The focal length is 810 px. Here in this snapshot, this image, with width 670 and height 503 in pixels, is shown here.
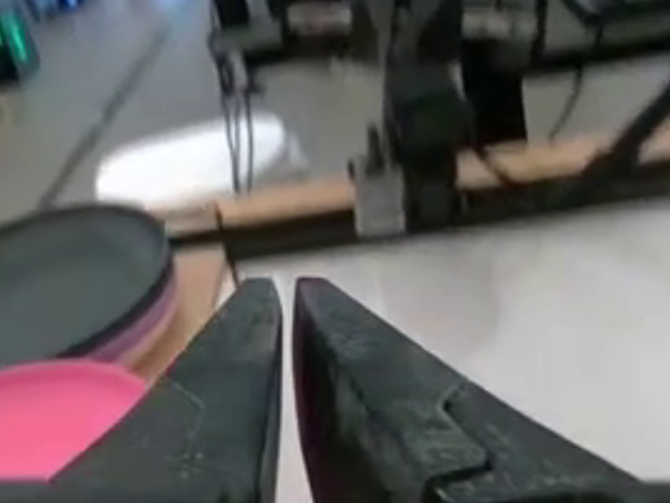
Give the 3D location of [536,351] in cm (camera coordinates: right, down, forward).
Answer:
(15.5, 7.8, 67.8)

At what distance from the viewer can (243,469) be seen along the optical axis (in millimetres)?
62

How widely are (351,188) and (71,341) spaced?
549mm

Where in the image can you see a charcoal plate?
[31,286]

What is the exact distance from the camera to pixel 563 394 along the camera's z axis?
0.634 metres

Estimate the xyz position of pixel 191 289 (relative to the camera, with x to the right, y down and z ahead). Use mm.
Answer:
(-102, 26, 567)

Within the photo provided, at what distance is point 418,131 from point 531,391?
27.7cm

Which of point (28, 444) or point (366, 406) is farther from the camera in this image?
point (28, 444)

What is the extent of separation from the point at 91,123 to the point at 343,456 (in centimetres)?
373.4

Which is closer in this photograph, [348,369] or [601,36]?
[348,369]

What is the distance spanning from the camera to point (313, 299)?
0.325 feet

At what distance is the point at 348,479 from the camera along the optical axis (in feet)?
0.265

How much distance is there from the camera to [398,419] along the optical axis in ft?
0.230

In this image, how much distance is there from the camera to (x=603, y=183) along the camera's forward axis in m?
0.836

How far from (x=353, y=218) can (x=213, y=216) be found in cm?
17.6

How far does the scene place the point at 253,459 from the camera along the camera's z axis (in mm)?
64

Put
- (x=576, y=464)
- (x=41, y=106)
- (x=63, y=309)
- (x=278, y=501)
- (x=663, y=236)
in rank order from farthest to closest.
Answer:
(x=41, y=106) > (x=663, y=236) > (x=278, y=501) > (x=63, y=309) > (x=576, y=464)

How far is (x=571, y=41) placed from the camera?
3.608ft
